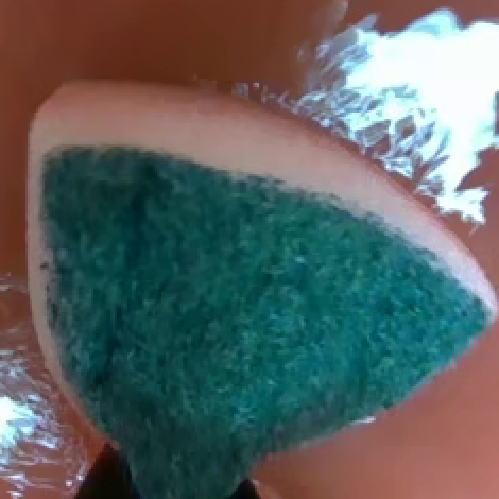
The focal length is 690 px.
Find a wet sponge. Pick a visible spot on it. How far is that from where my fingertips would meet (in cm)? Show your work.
Where the fingertips would meet: pixel (159, 468), depth ≈ 9.5 cm
Wet sponge: pixel (255, 315), depth ≈ 6.9 cm
Ahead = object depth - fingertip depth = 6.9 - 9.5 = -2.6 cm
Right of the fingertips ≈ 1.0 cm
Down from the fingertips ≈ -2.5 cm
Distance = √(ahead² + right² + down²) = √((-2.6)² + 1.0² + (-2.5)²) = 3.7 cm
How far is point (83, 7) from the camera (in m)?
0.088
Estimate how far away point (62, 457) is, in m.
0.106
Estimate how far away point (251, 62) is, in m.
0.090
